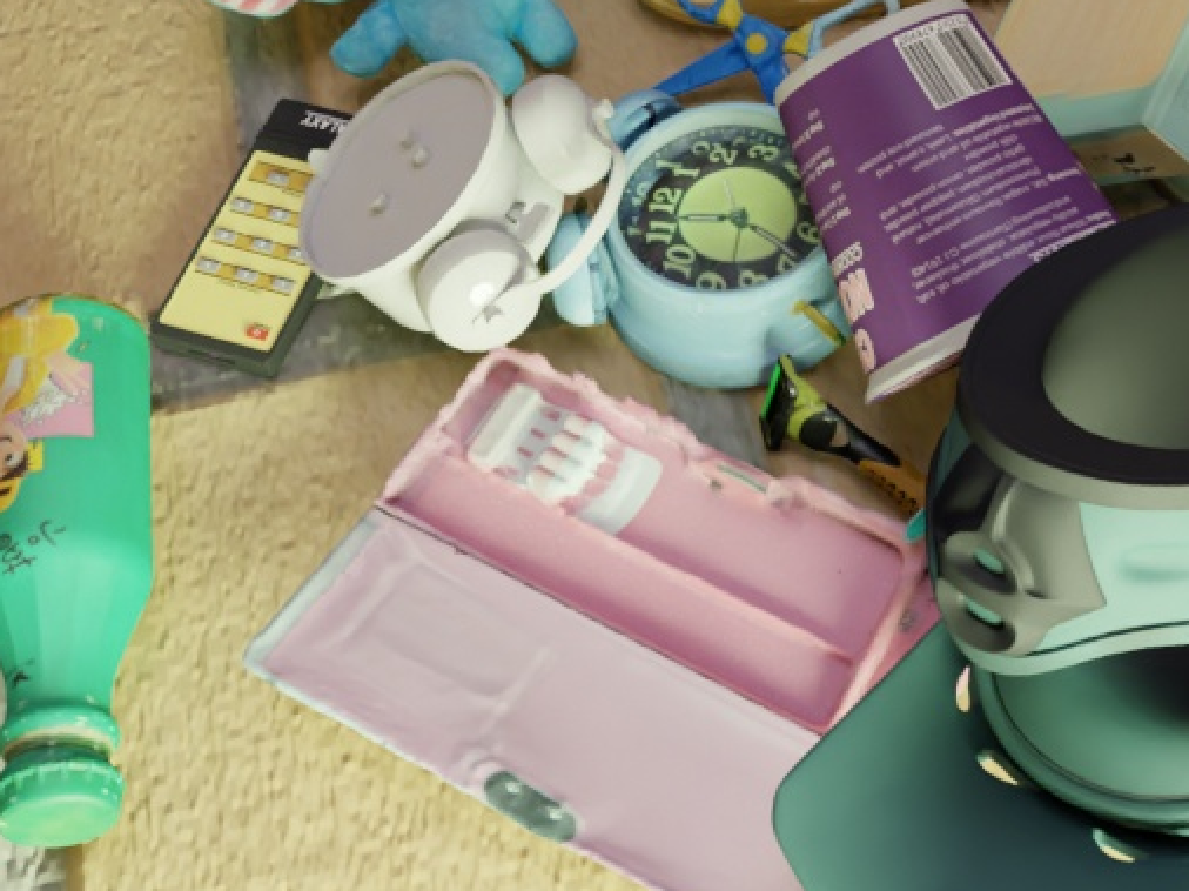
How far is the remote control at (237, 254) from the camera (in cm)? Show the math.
Edges: (344, 113), (207, 359)
Real size parallel to the image plane ~ 12.2 cm
Apparent size = sqrt((344 - 207)**2 + (359 - 113)**2) = 282 px
Focal length ~ 2160 px
Distance = focal length * real size / apparent size = 2160 * 12.2 / 282 = 93.4 cm
